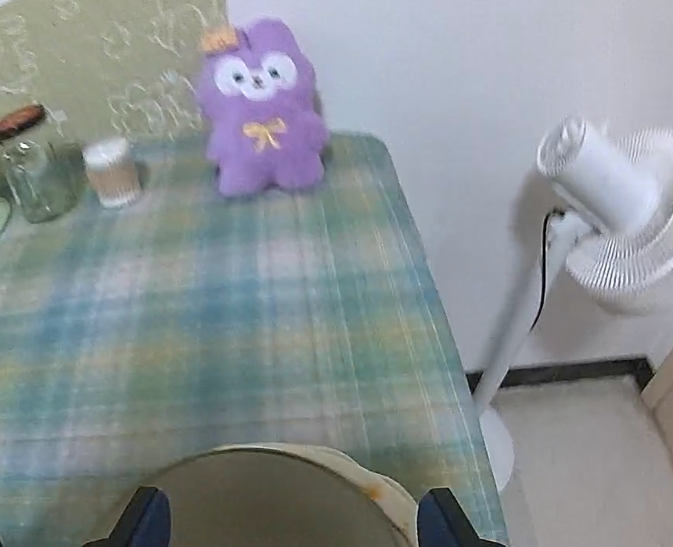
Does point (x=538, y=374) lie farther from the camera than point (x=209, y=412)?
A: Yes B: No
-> A
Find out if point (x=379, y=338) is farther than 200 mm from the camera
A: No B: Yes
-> B
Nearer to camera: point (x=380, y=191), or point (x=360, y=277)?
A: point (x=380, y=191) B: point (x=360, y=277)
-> B
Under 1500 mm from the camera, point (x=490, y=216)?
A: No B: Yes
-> B
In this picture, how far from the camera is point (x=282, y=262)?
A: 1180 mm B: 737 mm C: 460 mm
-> C
